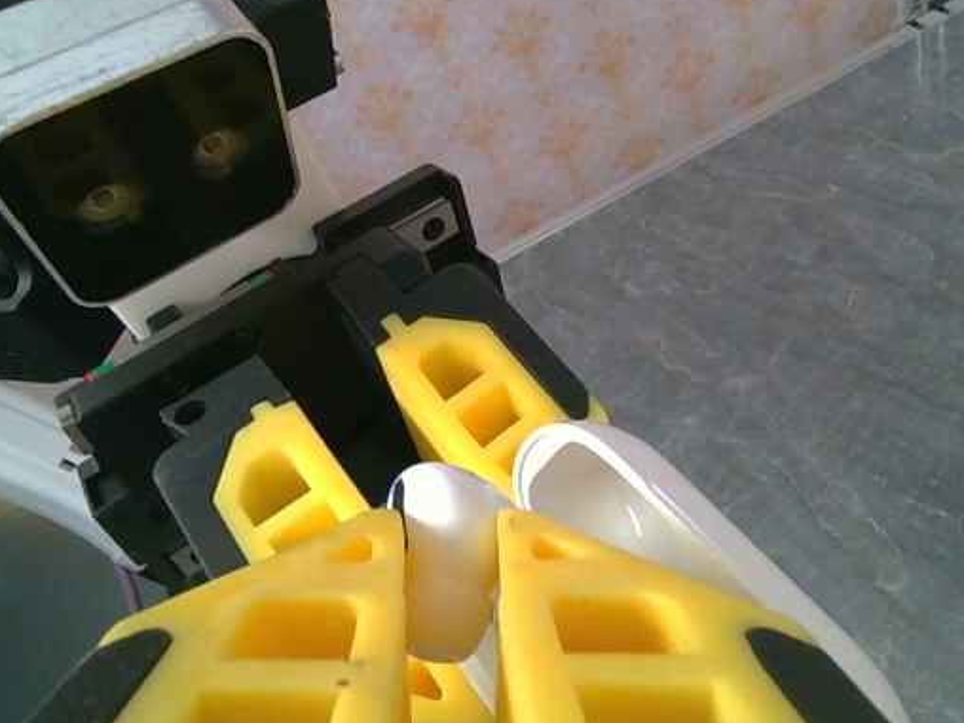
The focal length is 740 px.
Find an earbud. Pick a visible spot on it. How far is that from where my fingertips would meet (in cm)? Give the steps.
Where the fingertips would meet: at (458, 548), depth ≈ 9.3 cm
Earbud: at (450, 507), depth ≈ 8.8 cm
Forward = object depth − fingertip depth = 8.8 − 9.3 = -0.5 cm
Right of the fingertips ≈ -0.1 cm
Down from the fingertips ≈ -0.7 cm
Total distance = √(forward² + right² + down²) = √((-0.5)² + (-0.1)² + (-0.7)²) = 0.9 cm
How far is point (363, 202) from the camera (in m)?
0.168
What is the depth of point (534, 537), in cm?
8.2
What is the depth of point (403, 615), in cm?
6.7
